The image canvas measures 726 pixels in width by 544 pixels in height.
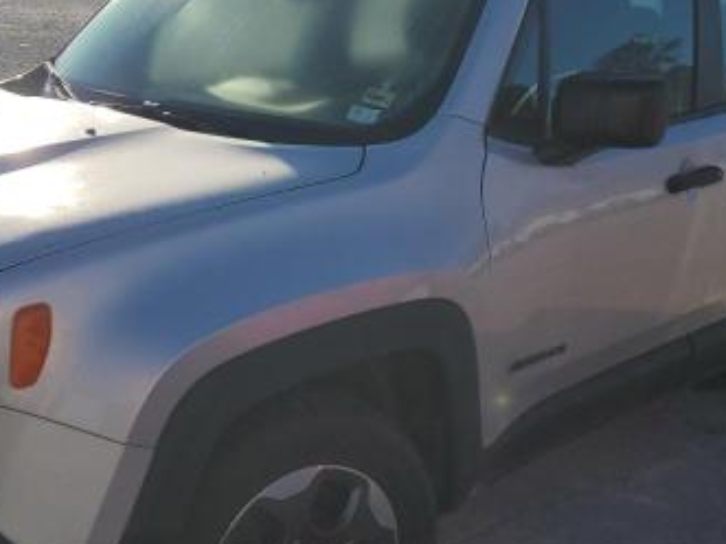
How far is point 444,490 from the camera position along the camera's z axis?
3.16m

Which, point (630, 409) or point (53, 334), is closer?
point (53, 334)

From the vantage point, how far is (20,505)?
2.26 meters

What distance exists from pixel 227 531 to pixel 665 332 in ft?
6.04

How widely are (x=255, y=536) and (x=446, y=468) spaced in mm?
630

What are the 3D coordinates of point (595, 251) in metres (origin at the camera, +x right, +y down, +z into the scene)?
(0.64, -0.06, 3.43)

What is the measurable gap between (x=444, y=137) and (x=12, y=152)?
3.44 ft

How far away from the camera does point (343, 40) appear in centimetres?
334

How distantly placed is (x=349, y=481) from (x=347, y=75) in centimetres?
110

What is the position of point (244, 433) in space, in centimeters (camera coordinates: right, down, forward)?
(-25, 35, 259)

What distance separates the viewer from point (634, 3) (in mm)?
3717

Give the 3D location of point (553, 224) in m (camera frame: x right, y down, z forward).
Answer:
(0.50, -0.12, 3.25)

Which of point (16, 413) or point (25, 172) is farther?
point (25, 172)

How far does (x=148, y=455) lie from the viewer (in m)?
2.34

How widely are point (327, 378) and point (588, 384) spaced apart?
106cm

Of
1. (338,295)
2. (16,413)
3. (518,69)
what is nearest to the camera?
(16,413)

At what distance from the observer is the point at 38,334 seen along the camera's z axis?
223cm

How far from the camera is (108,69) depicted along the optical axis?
3.69 m

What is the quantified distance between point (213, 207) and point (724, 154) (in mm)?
1983

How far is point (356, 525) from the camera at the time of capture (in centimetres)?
286

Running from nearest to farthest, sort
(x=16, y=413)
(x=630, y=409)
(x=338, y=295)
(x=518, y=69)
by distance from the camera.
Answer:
1. (x=16, y=413)
2. (x=338, y=295)
3. (x=518, y=69)
4. (x=630, y=409)

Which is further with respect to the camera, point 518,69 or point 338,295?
point 518,69

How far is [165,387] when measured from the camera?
233cm
